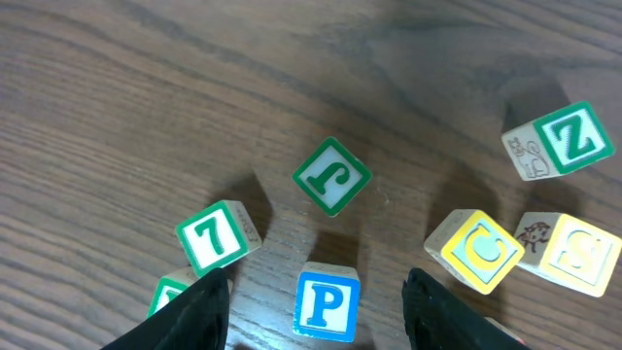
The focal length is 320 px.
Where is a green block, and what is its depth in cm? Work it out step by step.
Location: (331, 176)
Opposite edges: (311, 198), (353, 154)
Size in pixels = √((353 − 311)² + (198 − 154)²) = 61 px
Physical size ≈ 3.0 cm
Depth = focal length × physical size ÷ size in pixels = 320 × 3.0 ÷ 61 = 15.7 cm
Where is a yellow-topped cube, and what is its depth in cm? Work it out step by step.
Location: (573, 249)
Opposite edges: (552, 281), (577, 219)
Size in pixels = √((577 − 552)² + (281 − 219)²) = 67 px
Physical size ≈ 3.2 cm
Depth = focal length × physical size ÷ size in pixels = 320 × 3.2 ÷ 67 = 15.3 cm
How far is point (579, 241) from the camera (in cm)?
14.6
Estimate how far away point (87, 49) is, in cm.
20.7
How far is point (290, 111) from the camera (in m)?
0.193
